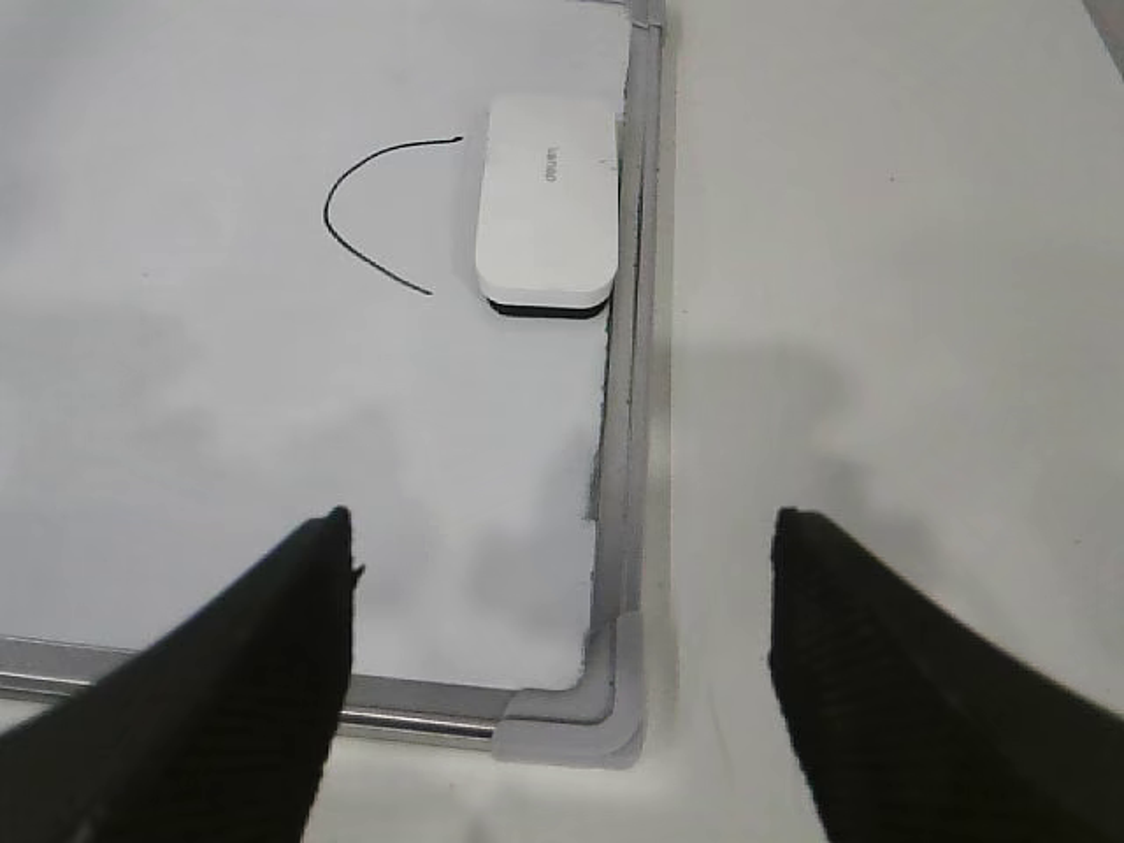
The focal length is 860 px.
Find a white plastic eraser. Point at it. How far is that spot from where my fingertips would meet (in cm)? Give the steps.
Where the fingertips would meet: pixel (557, 569), depth: about 12.1 cm
White plastic eraser: pixel (548, 250), depth: about 37.5 cm
Ahead = object depth - fingertip depth = 37.5 - 12.1 = 25.4 cm
Right of the fingertips: about -0.6 cm
Down from the fingertips: about -8.6 cm
Straight-line distance = sqrt(ahead^2 + right^2 + down^2) = sqrt(25.4^2 + (-0.6)^2 + (-8.6)^2) = 26.8 cm
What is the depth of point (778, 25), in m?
0.54
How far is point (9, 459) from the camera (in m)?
0.34
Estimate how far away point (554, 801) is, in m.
0.28
